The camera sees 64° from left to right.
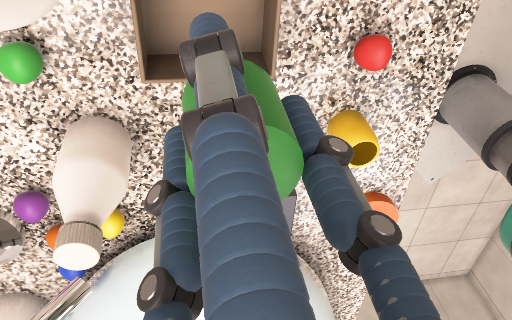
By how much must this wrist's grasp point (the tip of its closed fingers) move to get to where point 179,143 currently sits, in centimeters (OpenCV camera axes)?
(-2.3, 1.4, 0.4)

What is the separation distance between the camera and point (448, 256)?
236.0 cm

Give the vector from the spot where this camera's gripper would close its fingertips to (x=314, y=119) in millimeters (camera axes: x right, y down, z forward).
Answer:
(36, 3, 2)

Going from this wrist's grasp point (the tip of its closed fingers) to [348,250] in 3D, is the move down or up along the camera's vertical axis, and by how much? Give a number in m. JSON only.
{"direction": "down", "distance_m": 0.050}

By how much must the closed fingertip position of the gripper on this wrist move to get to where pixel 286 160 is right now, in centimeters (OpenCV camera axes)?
(2.2, 2.1, -2.4)

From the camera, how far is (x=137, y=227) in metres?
0.55

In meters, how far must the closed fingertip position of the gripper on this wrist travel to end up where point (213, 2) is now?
0.24

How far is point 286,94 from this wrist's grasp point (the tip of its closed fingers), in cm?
29.3

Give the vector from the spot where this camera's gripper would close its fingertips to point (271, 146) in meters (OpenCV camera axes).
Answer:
(0.016, 0.016, -0.029)

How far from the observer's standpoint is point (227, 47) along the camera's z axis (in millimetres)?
122

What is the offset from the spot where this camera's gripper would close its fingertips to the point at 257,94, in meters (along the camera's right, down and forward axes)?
(0.011, -0.004, -0.020)

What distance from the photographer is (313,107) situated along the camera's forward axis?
0.48 metres

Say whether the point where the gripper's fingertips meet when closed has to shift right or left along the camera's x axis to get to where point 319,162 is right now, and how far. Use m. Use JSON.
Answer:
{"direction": "right", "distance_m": 0.034}

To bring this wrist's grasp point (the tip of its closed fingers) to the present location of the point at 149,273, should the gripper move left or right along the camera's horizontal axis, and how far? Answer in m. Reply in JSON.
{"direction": "left", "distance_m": 0.025}

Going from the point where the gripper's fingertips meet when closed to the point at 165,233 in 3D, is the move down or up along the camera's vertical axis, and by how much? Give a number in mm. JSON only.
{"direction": "down", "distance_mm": 47}

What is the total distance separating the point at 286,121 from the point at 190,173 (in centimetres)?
4.0

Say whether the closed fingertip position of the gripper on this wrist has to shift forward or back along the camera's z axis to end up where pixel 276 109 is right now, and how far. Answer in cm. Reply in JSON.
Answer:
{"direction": "back", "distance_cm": 2.1}

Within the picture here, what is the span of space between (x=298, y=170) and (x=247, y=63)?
5.3cm

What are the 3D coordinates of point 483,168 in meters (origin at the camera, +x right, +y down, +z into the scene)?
(1.067, 0.040, 1.916)
